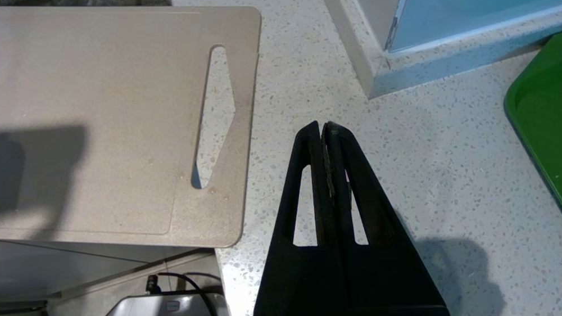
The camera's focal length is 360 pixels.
Operator: Tell me the distance between the camera and pixel (544, 295).
1: 519 mm
2: 299 mm
3: 173 mm
4: 100 mm
Robot: 2
Operator: Depth reading at pixel (31, 194)?
1: 769 mm
2: 166 mm
3: 1654 mm
4: 358 mm
Robot: 4
Operator: What distance is pixel (87, 54) from the camera at?
1: 407 mm
2: 213 mm
3: 112 mm
4: 58 mm
Robot: 1
